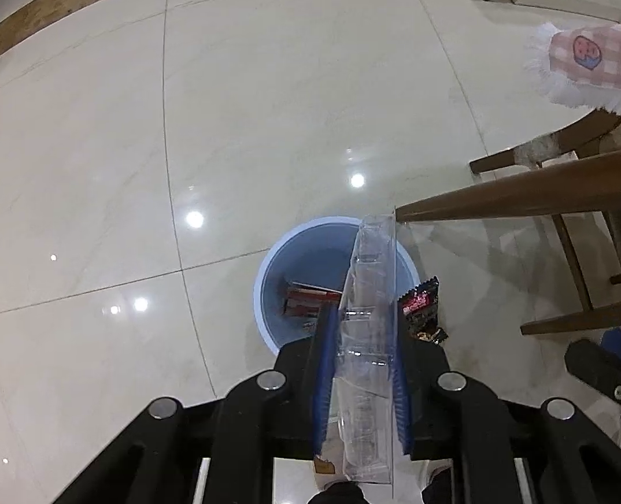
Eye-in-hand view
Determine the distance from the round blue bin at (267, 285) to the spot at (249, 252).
25.6cm
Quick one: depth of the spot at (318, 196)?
79.8cm
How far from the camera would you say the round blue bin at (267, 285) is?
53.8cm
